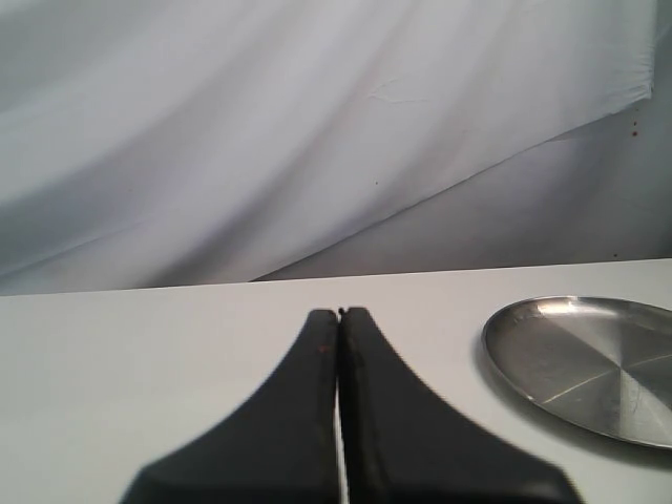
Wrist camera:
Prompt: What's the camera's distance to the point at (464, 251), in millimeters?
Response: 777 millimeters.

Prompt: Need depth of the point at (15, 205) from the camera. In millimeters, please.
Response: 639 millimeters.

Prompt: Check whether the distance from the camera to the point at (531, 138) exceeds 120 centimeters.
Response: No.

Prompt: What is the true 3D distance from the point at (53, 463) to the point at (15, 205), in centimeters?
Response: 42.1 centimeters.

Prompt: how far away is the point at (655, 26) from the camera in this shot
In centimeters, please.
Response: 66.6 centimeters.

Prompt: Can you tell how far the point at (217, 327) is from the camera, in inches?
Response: 19.1 inches.

